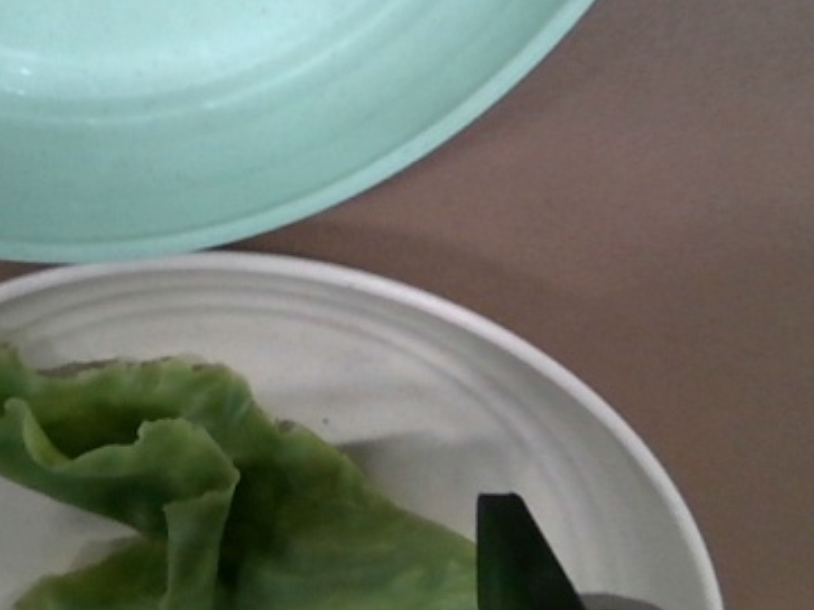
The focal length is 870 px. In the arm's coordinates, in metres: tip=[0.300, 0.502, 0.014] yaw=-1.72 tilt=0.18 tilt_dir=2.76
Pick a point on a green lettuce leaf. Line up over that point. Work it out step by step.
Green lettuce leaf: at (279, 597)
Spot straight below the gripper: (224, 507)
Offset right in the image ≈ 0.010 m
Offset up in the image ≈ -0.018 m
Image right, in the arm's axes = (cos(yaw), sin(yaw)) = (cos(-1.72), sin(-1.72)) = (-0.149, -0.989)
Image up, in the arm's axes = (-sin(yaw), cos(yaw)) = (0.989, -0.149)
Move = offset right × image right + offset up × image up = 0.010 × (-0.149, -0.989) + (-0.018) × (0.989, -0.149) = (-0.019, -0.007) m
Goal = tip + move = (0.300, 0.502) + (-0.019, -0.007) = (0.281, 0.495) m
Length of the move = √((-0.019)² + (-0.007)²) = 0.02025 m
Already lined up (within 0.02 m)? 0.02025 ≥ 0.02, so no
